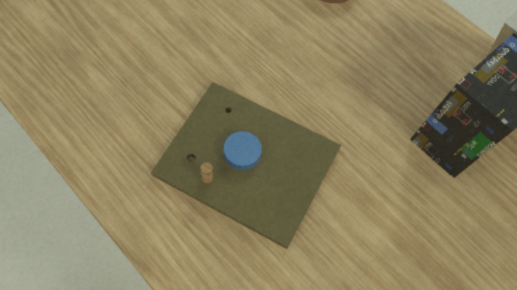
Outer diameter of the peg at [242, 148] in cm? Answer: 4.2 centimetres
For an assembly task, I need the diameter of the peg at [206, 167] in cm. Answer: 1.2 centimetres
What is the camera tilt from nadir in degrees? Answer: 26 deg
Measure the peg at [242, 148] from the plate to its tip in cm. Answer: 1.3 centimetres
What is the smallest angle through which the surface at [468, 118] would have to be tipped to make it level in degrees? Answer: 90 deg
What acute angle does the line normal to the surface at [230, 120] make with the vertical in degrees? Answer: 0 deg
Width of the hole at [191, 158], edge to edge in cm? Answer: 1.1 centimetres
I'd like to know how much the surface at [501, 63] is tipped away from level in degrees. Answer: 0 deg
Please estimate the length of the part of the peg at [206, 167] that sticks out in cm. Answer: 2.9 centimetres
